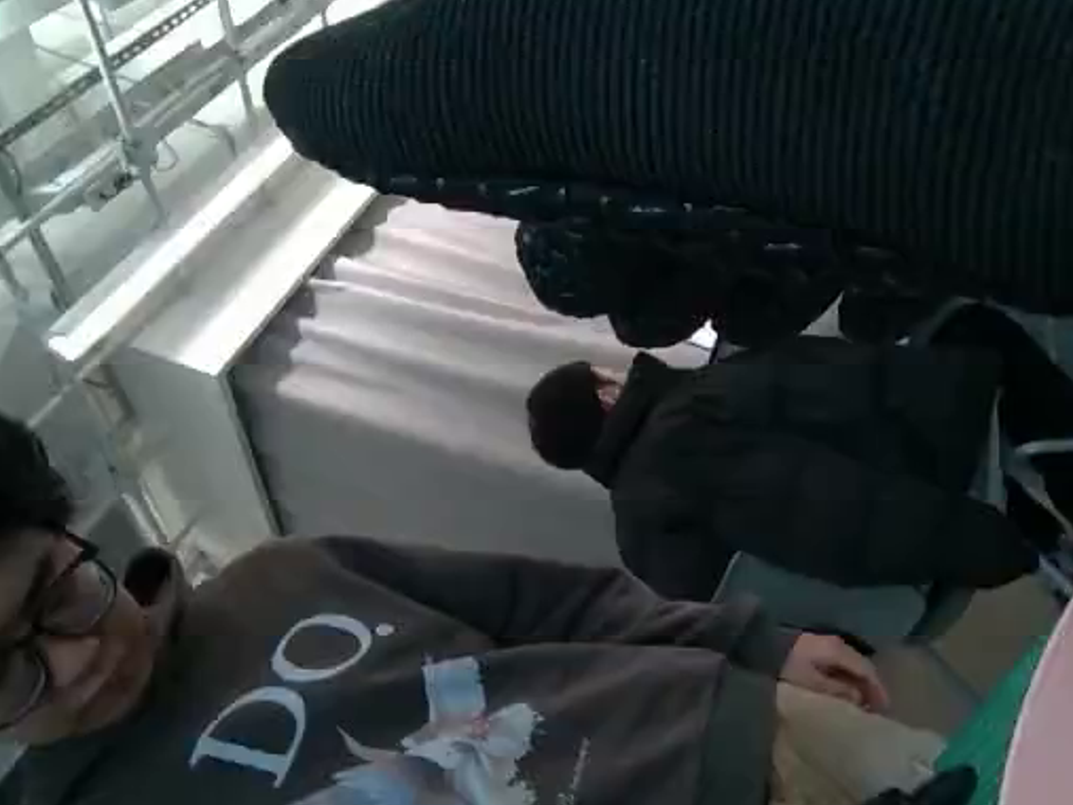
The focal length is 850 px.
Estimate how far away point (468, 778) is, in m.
0.558
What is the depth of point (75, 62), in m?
2.738
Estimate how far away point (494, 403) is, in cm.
319.2
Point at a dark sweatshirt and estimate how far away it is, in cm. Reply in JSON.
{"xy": [388, 740], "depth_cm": 56.9}
